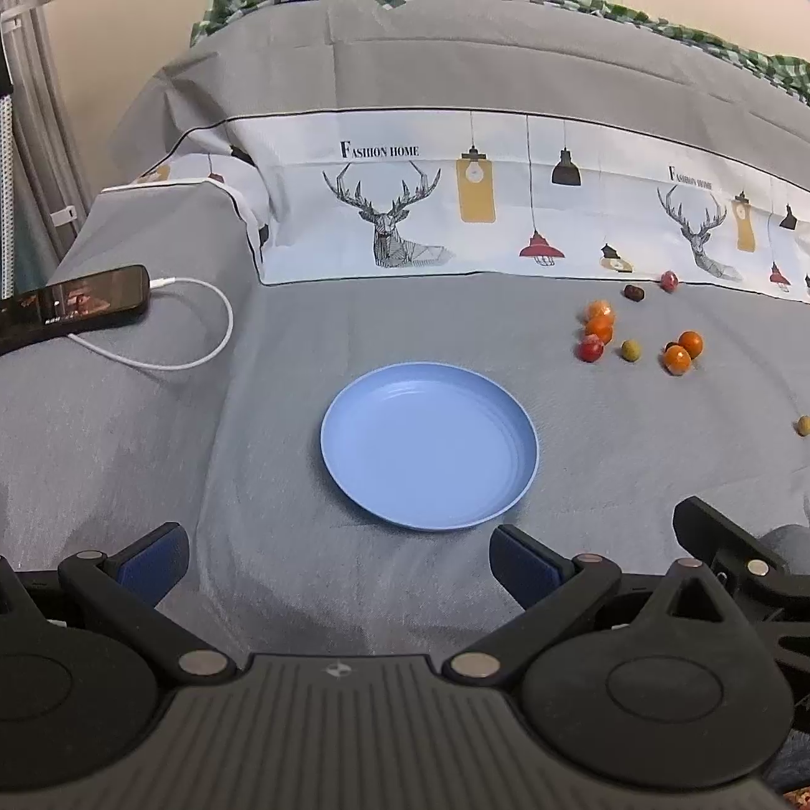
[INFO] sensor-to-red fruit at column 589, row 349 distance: 499 millimeters
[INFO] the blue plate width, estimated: 200 millimeters
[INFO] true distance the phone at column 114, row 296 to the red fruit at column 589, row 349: 511 millimeters
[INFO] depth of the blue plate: 428 millimeters
